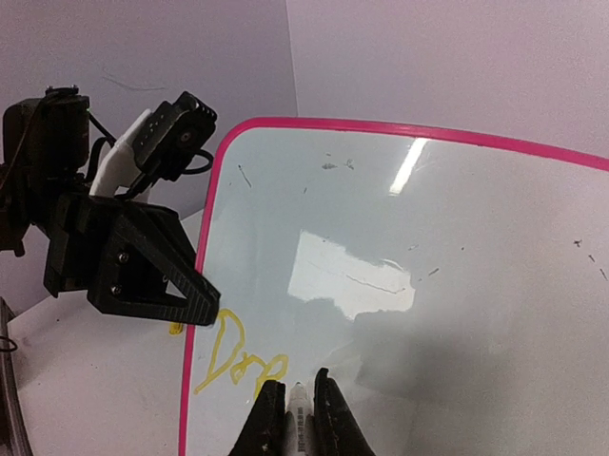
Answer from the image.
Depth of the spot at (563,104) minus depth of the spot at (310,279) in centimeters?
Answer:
about 19.7 centimetres
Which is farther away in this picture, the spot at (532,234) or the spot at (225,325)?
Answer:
the spot at (225,325)
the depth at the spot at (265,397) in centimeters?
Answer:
about 8.0 centimetres
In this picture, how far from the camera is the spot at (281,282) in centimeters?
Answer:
about 16.2 centimetres
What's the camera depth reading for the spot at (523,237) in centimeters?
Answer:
about 11.6 centimetres
